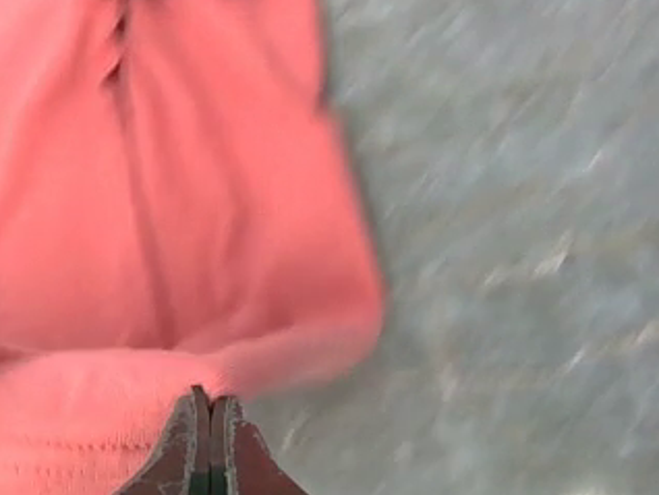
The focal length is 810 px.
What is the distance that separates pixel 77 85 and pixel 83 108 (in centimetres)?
1.2

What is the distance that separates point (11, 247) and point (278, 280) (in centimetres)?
12.7

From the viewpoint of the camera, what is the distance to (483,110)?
0.35m

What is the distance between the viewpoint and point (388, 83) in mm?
360

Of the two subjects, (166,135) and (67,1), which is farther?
(67,1)

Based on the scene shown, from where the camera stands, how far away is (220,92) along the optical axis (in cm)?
34.9

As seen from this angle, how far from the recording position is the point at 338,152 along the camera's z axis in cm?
34.1

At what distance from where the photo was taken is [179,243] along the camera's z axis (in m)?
0.33

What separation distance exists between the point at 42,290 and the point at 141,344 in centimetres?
5.3

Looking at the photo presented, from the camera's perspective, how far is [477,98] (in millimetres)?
351

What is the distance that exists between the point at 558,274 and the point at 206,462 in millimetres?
240

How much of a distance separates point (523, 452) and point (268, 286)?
0.12 metres

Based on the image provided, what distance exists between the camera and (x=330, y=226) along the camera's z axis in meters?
0.33

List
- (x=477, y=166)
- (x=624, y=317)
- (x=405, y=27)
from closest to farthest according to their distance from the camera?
(x=624, y=317) < (x=477, y=166) < (x=405, y=27)

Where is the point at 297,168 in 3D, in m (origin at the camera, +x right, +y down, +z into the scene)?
(-0.014, -0.032, 0.337)

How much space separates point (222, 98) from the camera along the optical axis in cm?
34.8

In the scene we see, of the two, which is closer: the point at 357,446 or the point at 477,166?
the point at 357,446

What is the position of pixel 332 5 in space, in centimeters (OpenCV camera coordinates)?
(0.0, -10.8, 37.5)

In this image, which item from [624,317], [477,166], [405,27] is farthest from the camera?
[405,27]

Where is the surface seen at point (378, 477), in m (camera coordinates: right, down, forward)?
(0.019, 0.089, 0.312)

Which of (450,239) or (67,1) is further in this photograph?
(67,1)

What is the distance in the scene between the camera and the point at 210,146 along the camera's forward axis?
340mm

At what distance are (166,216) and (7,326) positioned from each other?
0.09 meters
